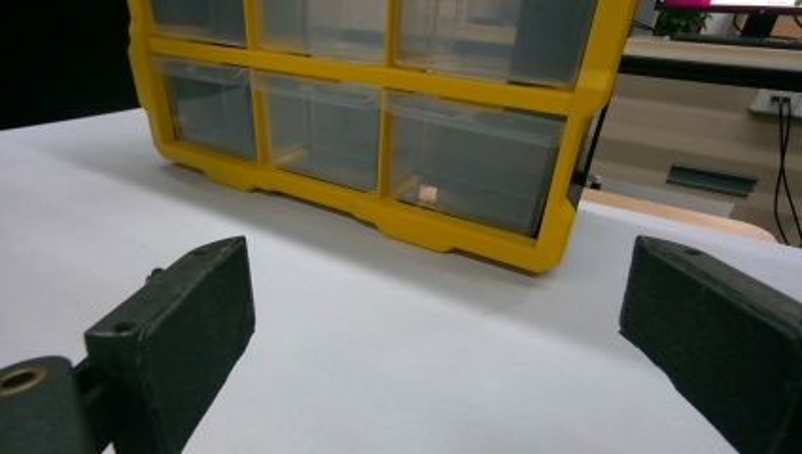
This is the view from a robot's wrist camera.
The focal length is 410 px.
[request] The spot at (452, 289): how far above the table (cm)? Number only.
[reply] 0.0
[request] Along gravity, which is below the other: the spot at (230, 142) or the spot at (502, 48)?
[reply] spot at (230, 142)
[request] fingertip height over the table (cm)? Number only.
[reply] 9.5
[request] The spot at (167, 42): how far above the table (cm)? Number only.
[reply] 11.7
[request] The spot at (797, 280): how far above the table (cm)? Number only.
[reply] 0.0
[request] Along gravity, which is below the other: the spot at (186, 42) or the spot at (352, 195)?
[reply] spot at (352, 195)
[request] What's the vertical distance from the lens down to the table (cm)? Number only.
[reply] 15.5
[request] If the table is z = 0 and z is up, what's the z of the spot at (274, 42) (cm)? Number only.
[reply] 12.6
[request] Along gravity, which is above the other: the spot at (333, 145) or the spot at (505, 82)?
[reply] spot at (505, 82)
